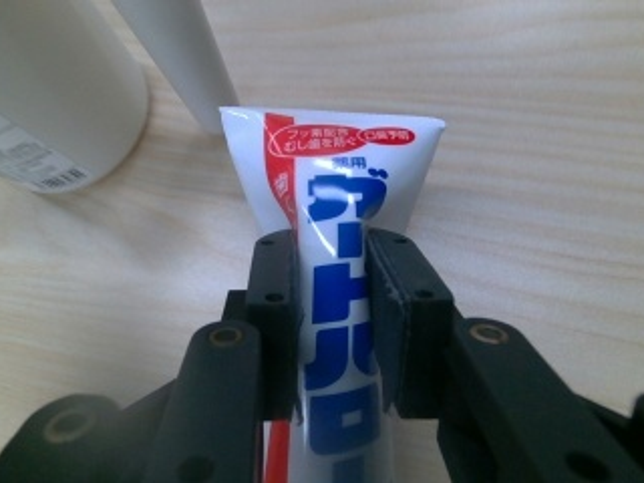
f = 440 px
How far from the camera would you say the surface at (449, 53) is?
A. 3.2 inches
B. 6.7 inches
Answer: B. 6.7 inches
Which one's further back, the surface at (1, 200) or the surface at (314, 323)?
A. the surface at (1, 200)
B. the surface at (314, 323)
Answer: A. the surface at (1, 200)
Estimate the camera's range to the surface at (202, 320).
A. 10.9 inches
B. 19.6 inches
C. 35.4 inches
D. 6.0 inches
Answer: D. 6.0 inches
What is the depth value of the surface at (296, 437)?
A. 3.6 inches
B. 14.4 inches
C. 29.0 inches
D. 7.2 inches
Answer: A. 3.6 inches
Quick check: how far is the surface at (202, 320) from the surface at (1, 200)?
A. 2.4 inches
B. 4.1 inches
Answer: B. 4.1 inches
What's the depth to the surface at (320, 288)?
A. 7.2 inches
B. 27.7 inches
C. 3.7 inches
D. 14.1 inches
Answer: C. 3.7 inches
